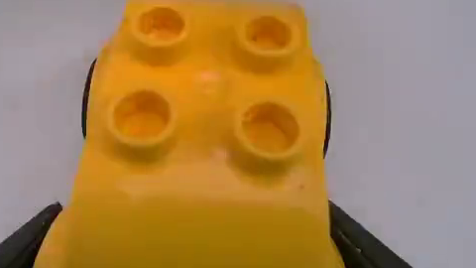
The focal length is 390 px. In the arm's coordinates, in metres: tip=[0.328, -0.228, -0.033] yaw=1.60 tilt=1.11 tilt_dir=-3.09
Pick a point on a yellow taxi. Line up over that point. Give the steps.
Yellow taxi: pixel (207, 179)
Spot straight below the gripper: (187, 223)
Error right in the image ≈ 0.006 m
Error up in the image ≈ -0.007 m, ignoring height (the point only appears above the landing spot because of the viewpoint)
Image right, in the arm's axes = (cos(yaw), sin(yaw)) = (cos(1.60), sin(1.60)) = (-0.029, 1.000)
Image up, in the arm's axes = (-sin(yaw), cos(yaw)) = (-1.000, -0.029)
Move = error right · image right + error up · image up = 0.006 · (-0.029, 1.000) + (-0.007) · (-1.000, -0.029) = (0.007, 0.006) m
Goal = tip + move = (0.328, -0.228) + (0.007, 0.006) = (0.335, -0.222) m
Length of the move = √(0.007² + 0.006²) = 0.009 m
Lined up before moving (within 0.02 m)? 0.009 < 0.02, so yes
